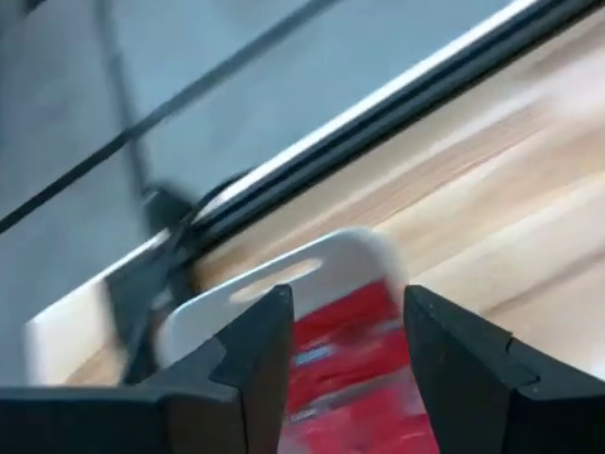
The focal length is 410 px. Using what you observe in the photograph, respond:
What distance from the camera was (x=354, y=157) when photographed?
0.297 metres

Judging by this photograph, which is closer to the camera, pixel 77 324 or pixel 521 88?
pixel 521 88

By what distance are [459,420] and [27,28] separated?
2846 mm

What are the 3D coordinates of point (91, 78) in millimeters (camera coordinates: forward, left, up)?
(1870, 958, 672)

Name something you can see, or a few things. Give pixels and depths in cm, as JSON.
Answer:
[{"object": "red packets", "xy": [349, 360], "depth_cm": 25.7}]

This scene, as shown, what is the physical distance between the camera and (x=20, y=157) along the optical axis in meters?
1.913

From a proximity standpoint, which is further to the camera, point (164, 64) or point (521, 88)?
point (164, 64)

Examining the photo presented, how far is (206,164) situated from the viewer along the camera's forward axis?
1462mm

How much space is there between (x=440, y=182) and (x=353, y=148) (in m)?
0.065

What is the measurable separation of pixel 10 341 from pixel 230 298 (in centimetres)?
179.9

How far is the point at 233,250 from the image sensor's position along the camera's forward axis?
12.62 inches

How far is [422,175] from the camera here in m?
0.278

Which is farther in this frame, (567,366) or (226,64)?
(226,64)

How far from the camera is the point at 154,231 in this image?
0.323 m

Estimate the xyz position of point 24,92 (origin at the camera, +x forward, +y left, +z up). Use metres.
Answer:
(2.059, 1.386, 0.670)

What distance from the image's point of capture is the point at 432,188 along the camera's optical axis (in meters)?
0.272

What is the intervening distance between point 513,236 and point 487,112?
0.088 metres

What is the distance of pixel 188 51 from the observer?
1.666 meters
